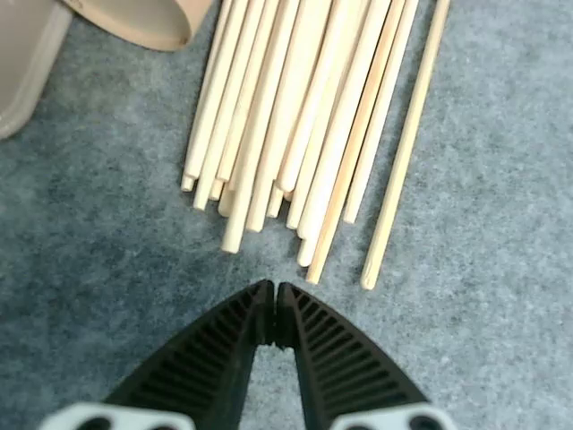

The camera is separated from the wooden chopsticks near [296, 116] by 6.0 in.
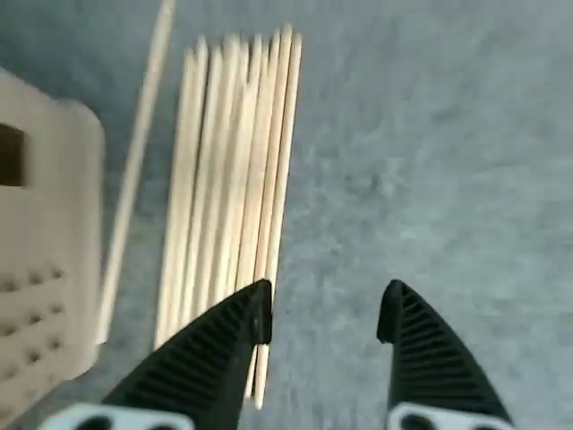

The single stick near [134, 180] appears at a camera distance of 8.5 in.
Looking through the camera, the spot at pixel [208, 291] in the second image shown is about 8.4 in away.
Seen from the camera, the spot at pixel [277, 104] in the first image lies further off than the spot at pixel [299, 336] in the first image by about 1.9 in.
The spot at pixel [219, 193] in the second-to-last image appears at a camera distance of 5.7 in.
